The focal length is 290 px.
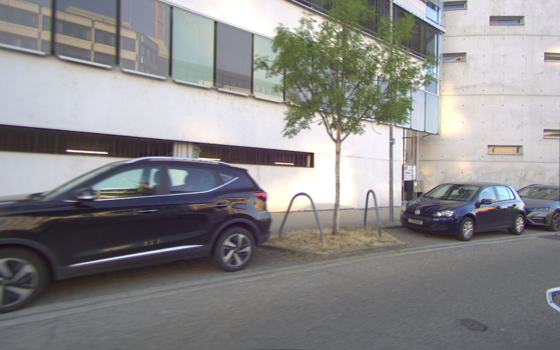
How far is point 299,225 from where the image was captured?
7.67m

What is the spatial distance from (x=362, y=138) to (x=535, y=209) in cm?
677

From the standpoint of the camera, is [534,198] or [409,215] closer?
[409,215]

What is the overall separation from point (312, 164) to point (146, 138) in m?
6.29

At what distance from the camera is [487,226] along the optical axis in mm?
7795

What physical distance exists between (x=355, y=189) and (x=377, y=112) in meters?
6.92

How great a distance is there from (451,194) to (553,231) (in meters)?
3.01

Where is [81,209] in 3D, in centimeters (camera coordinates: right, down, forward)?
(-229, 35, 327)

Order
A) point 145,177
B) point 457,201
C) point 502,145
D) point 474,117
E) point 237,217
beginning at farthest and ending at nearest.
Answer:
1. point 502,145
2. point 474,117
3. point 457,201
4. point 145,177
5. point 237,217

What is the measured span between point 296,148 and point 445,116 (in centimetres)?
1222

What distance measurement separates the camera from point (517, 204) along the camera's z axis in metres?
8.62

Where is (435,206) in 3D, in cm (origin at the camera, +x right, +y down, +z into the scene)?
(397, 73, 745)

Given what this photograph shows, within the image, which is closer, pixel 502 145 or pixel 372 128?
pixel 372 128

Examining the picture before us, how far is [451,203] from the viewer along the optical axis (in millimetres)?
7416

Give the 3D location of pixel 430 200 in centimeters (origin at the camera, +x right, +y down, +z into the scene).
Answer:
(397, 61, 768)

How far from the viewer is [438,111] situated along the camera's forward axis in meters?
18.3

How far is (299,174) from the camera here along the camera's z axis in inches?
454

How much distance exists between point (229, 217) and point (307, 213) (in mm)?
6066

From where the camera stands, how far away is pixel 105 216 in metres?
3.36

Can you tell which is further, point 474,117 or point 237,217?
point 474,117

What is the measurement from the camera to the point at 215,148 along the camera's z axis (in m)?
12.0

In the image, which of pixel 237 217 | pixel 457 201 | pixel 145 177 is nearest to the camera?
pixel 237 217

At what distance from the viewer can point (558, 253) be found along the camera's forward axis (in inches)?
237
